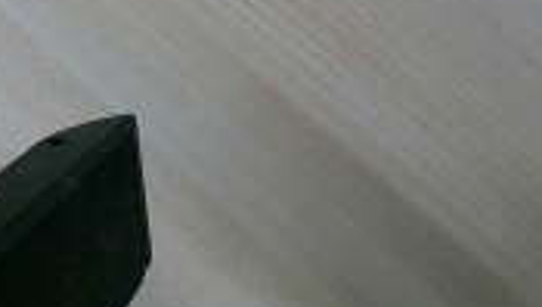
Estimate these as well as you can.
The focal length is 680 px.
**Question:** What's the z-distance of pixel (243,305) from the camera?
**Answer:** approx. 14.0 centimeters

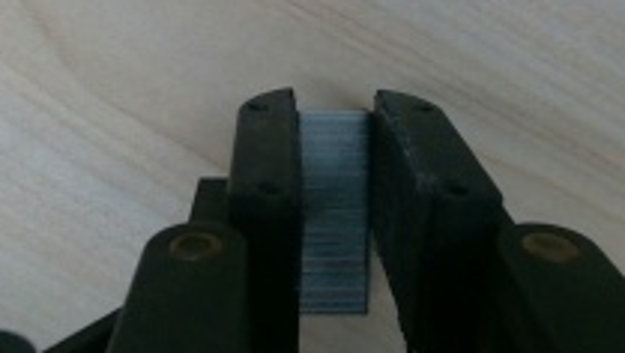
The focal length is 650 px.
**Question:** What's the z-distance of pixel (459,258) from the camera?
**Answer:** approx. 7.5 centimeters

